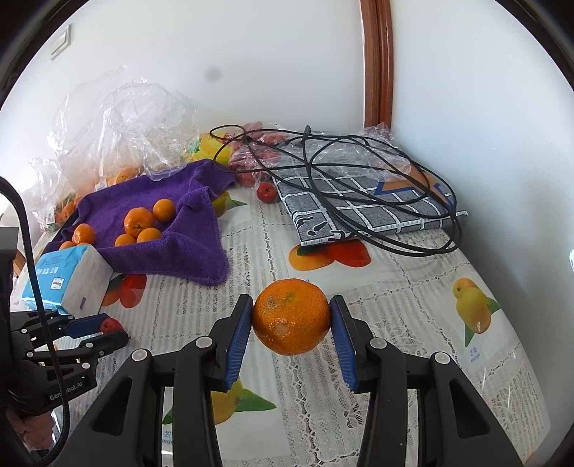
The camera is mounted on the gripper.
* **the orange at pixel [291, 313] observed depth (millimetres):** 100
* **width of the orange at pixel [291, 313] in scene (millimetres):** 40
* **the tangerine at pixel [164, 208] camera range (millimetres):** 261
